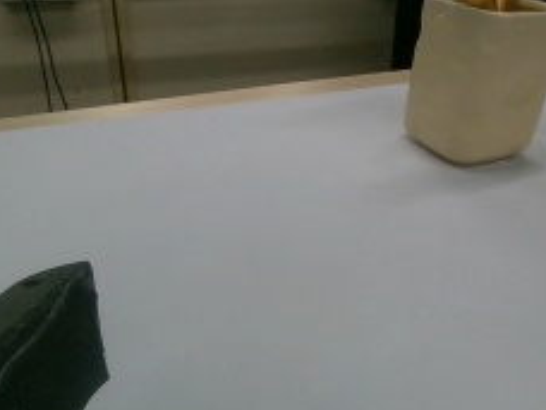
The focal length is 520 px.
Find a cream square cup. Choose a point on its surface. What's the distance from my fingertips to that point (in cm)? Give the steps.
Where the fingertips would meet: pixel (334, 282), depth ≈ 11.4 cm
Cream square cup: pixel (484, 56), depth ≈ 34.1 cm
Ahead = object depth − fingertip depth = 34.1 − 11.4 = 22.7 cm
Right of the fingertips ≈ 11.9 cm
Down from the fingertips ≈ -13.3 cm
Total distance = √(ahead² + right² + down²) = √(22.7² + 11.9² + (-13.3)²) = 28.9 cm
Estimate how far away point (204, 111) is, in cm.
45.8
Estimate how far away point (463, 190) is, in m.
0.360
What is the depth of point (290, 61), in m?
1.676
